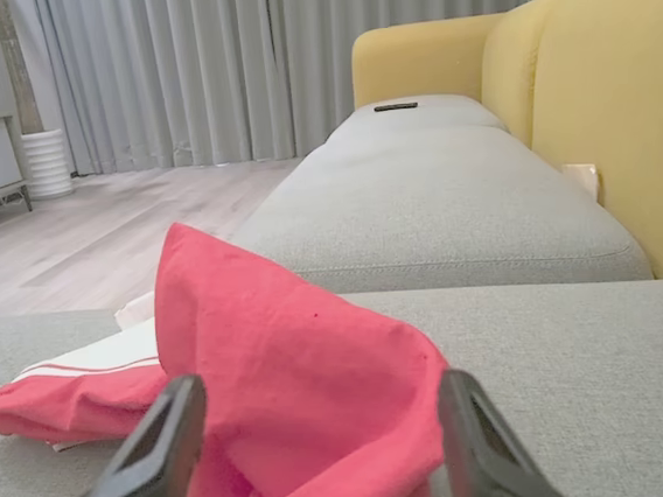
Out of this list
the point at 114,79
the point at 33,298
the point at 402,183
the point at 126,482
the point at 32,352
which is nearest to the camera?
the point at 126,482

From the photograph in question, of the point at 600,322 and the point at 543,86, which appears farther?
the point at 543,86

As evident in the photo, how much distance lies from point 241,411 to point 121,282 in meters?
1.733

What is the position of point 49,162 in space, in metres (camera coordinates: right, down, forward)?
(-1.631, -0.491, 3.379)

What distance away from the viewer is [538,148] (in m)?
1.518

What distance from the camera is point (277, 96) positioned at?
393.7cm

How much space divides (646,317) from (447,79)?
8.657 feet

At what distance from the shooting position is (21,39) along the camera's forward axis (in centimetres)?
361.9

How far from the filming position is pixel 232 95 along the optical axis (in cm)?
395.7

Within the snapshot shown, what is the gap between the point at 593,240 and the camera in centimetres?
69.1

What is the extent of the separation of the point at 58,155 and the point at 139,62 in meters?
0.909

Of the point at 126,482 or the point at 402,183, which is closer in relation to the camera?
the point at 126,482

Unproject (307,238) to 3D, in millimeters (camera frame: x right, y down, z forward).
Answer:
(-32, -12, 757)

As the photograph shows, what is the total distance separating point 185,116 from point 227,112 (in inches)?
11.70

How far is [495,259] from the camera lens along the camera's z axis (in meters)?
0.673

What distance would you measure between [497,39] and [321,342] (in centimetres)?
235.2

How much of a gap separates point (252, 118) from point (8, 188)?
1.628 m

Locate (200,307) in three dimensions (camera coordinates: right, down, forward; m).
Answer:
(-0.050, 0.022, 0.214)

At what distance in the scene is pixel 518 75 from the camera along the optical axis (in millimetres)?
1751

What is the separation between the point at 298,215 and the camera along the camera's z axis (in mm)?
838

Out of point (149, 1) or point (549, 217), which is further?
point (149, 1)

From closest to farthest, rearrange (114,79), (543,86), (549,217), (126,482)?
(126,482) < (549,217) < (543,86) < (114,79)

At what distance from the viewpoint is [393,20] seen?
373.4 cm
